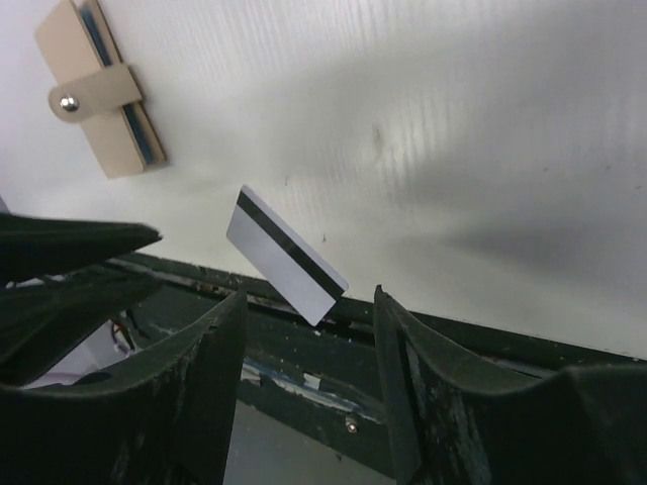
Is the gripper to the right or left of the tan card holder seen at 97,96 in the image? right
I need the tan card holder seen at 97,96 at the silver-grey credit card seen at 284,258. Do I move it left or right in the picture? right
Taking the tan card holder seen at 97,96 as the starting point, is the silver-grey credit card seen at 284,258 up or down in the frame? down
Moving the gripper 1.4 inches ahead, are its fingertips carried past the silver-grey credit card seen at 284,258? No
